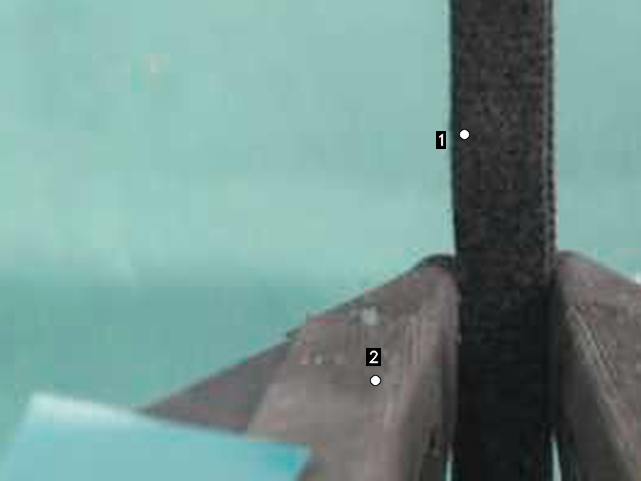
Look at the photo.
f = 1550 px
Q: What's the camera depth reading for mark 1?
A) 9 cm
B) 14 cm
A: B
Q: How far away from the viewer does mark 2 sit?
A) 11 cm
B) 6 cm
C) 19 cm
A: A
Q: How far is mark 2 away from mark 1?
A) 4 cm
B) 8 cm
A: A
